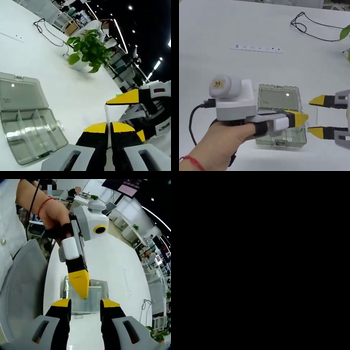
(1) Which lies at the greater depth: the point at (30, 59) or the point at (134, 102)?
1) the point at (134, 102)
2) the point at (30, 59)
Solution: 2
(2) Is the point at (112, 96) less than 61 centimetres out from the lens?
1) No
2) Yes
Solution: 1
(3) How far do you reckon the point at (69, 10) is from the point at (112, 96)?
1) 362 centimetres
2) 182 centimetres
3) 1438 centimetres
4) 722 centimetres
Solution: 1
(4) For this image, determine the depth of the point at (69, 10).
1) 278 centimetres
2) 134 centimetres
Solution: 1
